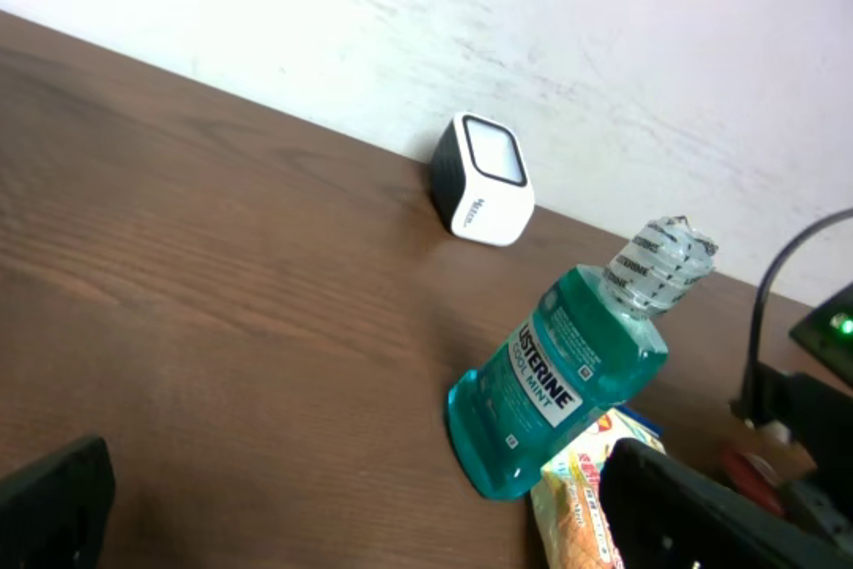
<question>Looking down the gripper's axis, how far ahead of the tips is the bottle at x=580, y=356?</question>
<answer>About 13.4 cm.</answer>
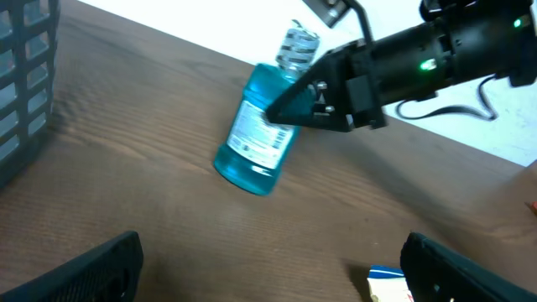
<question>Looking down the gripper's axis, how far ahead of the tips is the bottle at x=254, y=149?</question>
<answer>About 18.3 cm.</answer>
